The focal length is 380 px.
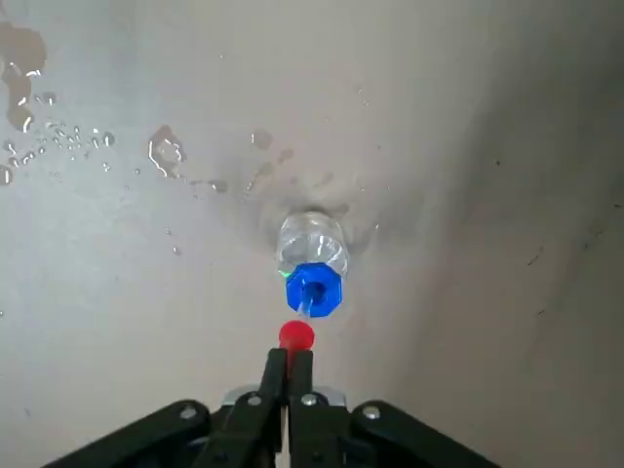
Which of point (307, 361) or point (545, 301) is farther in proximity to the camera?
point (545, 301)

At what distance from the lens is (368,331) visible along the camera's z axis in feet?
1.21

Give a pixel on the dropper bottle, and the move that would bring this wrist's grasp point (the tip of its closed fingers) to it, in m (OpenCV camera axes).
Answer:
(312, 255), offset (0.008, -0.040, 0.114)

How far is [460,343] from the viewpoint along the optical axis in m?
0.37

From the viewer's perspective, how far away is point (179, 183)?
0.32 metres

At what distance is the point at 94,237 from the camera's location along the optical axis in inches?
13.22

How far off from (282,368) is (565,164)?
318 mm

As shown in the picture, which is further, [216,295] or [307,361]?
[216,295]

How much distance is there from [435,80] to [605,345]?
31.7 centimetres

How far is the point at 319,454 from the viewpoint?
78 millimetres

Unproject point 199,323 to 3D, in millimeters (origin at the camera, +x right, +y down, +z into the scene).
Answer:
(-110, 84, 362)

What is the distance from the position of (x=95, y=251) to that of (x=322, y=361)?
0.24 meters

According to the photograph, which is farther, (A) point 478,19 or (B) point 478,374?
(B) point 478,374

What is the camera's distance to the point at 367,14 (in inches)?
11.31

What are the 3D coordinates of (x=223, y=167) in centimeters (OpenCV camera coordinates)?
(-7.6, -5.8, 32.0)

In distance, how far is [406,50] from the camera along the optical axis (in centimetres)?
29.5

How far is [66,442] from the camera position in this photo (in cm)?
40.2

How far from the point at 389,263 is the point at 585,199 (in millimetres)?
182
